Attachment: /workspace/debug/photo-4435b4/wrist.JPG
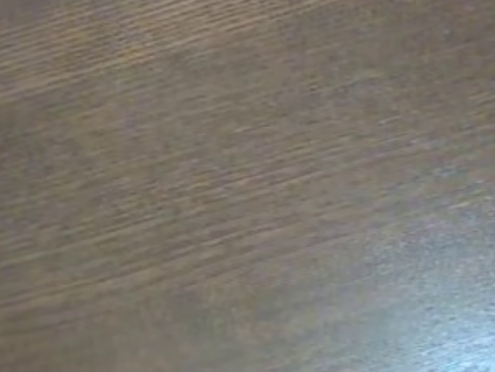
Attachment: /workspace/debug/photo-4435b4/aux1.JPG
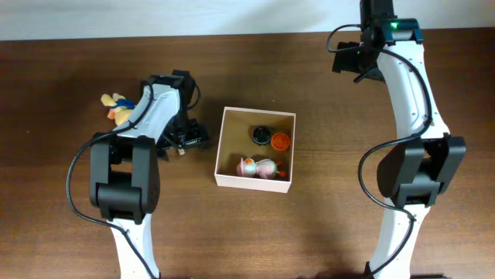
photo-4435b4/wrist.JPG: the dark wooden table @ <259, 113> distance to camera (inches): 9.7
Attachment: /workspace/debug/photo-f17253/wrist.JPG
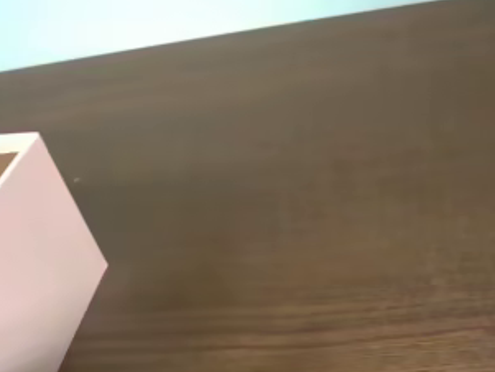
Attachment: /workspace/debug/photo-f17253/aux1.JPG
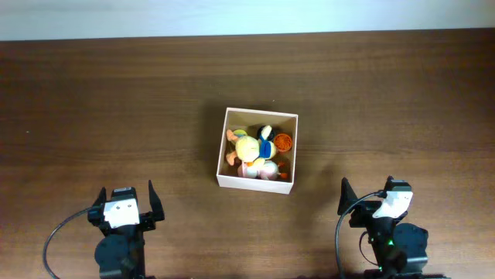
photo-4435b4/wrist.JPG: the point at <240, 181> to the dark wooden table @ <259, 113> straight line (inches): 1.3
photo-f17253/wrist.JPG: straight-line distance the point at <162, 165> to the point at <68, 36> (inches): 11.1
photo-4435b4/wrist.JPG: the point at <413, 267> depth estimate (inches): 9.7
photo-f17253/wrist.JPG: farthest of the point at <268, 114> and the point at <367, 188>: point at <268, 114>
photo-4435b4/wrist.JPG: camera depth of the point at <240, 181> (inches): 9.7
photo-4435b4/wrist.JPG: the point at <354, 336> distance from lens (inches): 9.7
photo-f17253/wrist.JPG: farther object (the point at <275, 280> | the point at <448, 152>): point at <448, 152>
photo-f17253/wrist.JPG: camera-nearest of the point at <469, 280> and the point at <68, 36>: point at <469, 280>
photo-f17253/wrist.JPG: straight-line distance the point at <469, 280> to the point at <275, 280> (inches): 4.2
